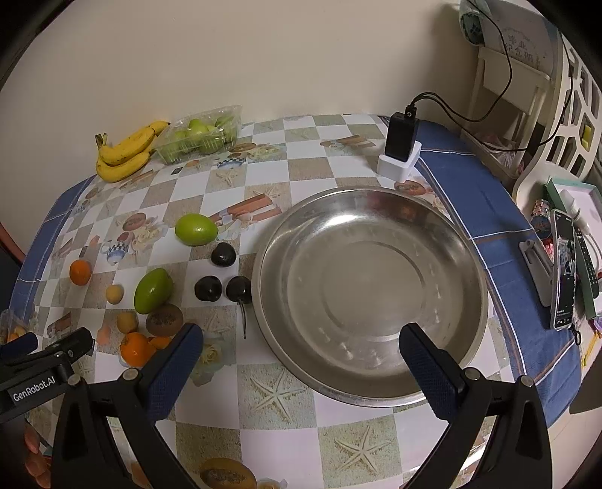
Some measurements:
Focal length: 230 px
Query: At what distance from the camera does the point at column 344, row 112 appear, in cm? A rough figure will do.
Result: ~46 cm
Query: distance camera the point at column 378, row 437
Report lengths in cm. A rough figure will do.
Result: ~14 cm
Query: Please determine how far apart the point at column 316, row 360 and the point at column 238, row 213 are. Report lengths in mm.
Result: ~207 mm
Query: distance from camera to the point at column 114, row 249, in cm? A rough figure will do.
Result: ~28 cm
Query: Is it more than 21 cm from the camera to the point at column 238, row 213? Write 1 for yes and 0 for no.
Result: 1
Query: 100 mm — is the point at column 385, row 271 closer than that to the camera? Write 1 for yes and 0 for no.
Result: 0
